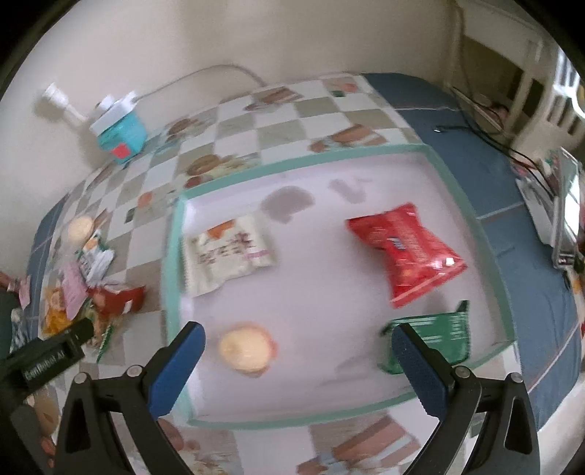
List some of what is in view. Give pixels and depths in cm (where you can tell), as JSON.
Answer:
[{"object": "green packet", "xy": [438, 336], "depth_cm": 13.0}, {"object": "round bun", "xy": [247, 347], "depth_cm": 13.9}, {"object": "teal-rimmed tray", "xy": [171, 255], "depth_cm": 18.7}, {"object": "red bag", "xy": [406, 251], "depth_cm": 14.3}, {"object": "blue cloth", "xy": [486, 174]}, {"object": "white packet", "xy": [228, 251], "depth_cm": 18.6}]

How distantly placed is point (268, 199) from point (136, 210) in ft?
0.675

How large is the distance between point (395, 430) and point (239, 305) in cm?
17.2

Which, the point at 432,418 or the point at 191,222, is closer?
the point at 432,418

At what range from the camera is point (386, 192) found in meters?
0.212

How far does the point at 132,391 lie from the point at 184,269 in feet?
0.540

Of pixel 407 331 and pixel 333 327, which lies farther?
pixel 333 327

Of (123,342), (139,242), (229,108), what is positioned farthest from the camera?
(229,108)

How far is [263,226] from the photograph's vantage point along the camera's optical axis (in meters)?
0.213

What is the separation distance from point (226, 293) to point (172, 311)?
2.06 inches

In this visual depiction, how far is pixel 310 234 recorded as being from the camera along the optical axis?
0.204 metres

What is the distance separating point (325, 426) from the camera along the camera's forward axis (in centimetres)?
13.9

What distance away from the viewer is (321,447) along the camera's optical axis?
5.13 inches

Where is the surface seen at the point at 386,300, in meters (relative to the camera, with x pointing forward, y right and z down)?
(0.171, 0.074, 0.035)

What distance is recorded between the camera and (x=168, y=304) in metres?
0.165

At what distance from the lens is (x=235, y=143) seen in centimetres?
27.9

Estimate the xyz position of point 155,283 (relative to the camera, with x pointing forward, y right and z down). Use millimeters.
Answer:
(209, -153, 28)

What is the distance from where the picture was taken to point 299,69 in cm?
32.8
